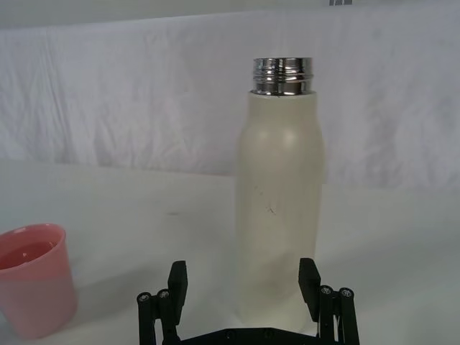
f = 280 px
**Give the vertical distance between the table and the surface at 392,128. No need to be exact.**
10 cm

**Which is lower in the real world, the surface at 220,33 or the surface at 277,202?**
the surface at 277,202

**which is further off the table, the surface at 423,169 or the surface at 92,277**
the surface at 423,169

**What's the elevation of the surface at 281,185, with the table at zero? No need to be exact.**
15 cm

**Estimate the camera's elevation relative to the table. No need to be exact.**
22 cm

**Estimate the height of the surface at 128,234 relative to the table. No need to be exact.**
0 cm

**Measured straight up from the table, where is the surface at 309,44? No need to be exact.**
25 cm

